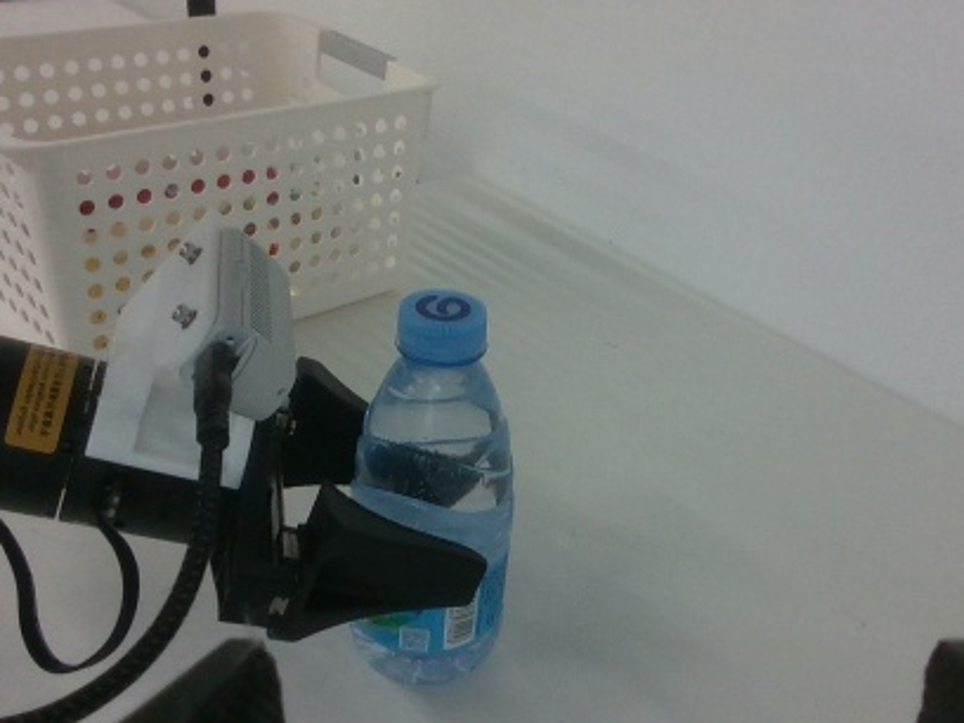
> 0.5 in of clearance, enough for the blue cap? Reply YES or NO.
NO
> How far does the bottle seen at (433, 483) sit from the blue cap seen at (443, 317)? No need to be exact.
approx. 2 in
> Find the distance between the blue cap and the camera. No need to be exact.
approx. 14 in
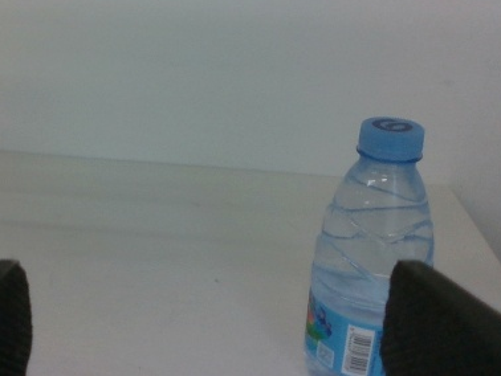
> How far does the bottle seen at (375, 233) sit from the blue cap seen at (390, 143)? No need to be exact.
approx. 2 in
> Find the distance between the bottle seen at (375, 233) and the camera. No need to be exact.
approx. 12 in
